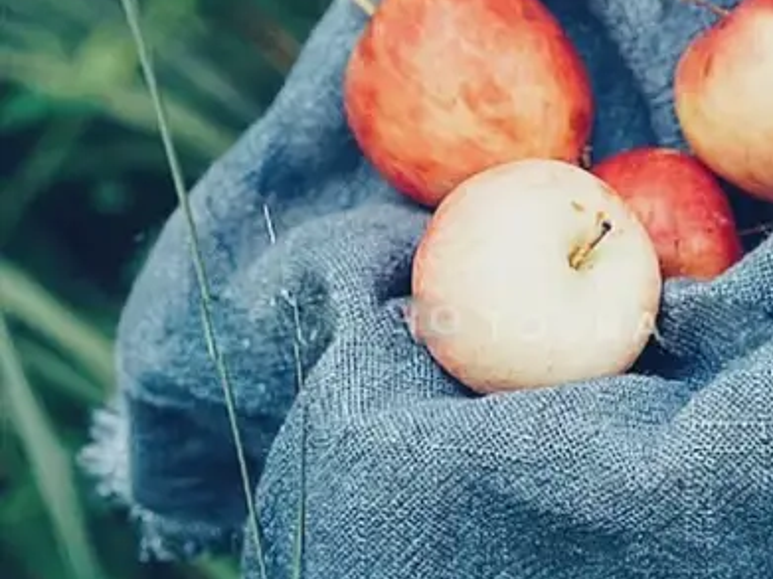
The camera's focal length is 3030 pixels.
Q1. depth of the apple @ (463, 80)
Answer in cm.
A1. 54.3

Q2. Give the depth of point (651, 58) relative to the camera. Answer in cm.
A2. 58.1

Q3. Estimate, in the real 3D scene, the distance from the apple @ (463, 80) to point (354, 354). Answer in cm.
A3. 5.8

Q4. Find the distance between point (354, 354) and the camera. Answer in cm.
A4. 51.2

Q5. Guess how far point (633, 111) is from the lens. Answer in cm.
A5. 59.7

